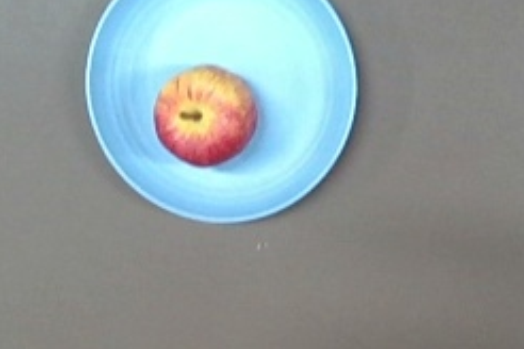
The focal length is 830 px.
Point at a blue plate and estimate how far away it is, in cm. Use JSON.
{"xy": [226, 7], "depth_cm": 61.0}
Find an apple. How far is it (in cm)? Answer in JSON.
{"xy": [203, 111], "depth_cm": 57.2}
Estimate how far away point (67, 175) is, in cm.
64.3
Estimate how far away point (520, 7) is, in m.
0.622
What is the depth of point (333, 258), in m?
0.661
